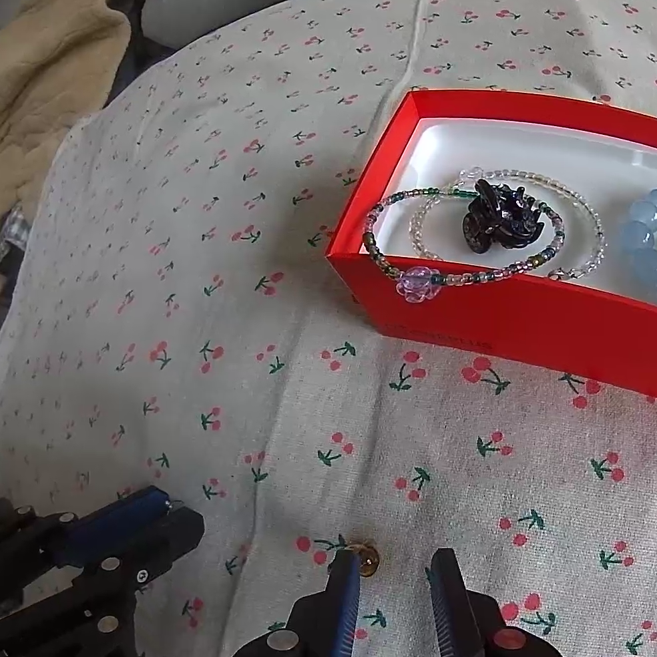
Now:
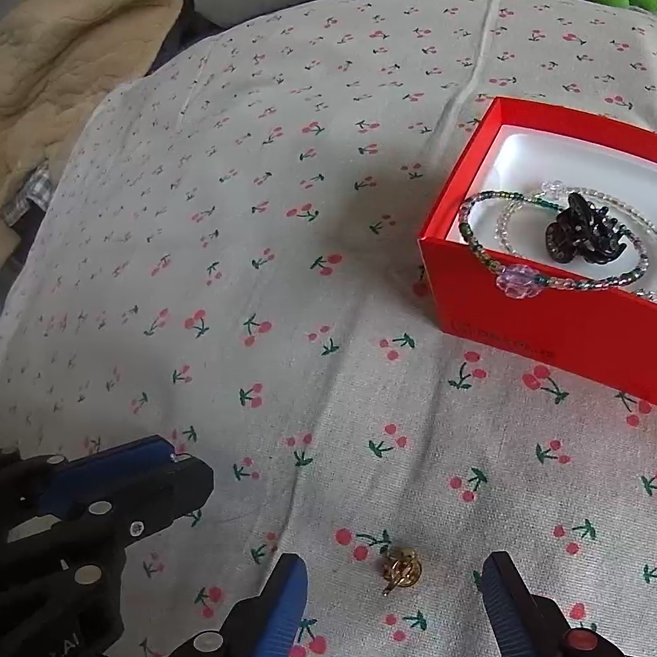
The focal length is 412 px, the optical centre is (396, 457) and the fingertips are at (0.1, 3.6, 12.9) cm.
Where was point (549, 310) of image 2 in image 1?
[474, 302]
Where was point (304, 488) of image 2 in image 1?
[263, 502]
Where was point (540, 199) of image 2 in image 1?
[458, 189]
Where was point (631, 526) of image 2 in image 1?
[581, 512]
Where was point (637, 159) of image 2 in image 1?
[563, 130]
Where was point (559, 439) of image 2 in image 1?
[501, 430]
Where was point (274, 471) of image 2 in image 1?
[236, 488]
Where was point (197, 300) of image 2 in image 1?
[159, 332]
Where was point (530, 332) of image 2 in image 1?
[463, 326]
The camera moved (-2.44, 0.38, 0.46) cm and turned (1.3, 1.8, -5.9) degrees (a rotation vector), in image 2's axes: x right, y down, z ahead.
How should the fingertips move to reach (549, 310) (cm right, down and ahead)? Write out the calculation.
Same point in image 1: (474, 302)
Lens distortion: too large to triangulate
Depth by eye ≈ 11.2 cm
Right of the camera ≈ 4.6 cm
Down from the camera ≈ -4.4 cm
From the fingertips = (right, down, depth) - fingertips = (4.6, -4.4, 11.2) - (0.1, 3.6, 12.9) = (4.5, -8.0, -1.7) cm
If I closed now, would that point be between the fingertips? no
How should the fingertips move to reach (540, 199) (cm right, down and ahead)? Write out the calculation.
Same point in image 1: (458, 189)
Lens distortion: too large to triangulate
Depth by eye ≈ 12.0 cm
Right of the camera ≈ 5.2 cm
Down from the camera ≈ -9.3 cm
From the fingertips = (right, down, depth) - fingertips = (5.2, -9.3, 12.0) - (0.1, 3.6, 12.9) = (5.1, -12.9, -0.9) cm
If I closed now, would that point be between the fingertips? no
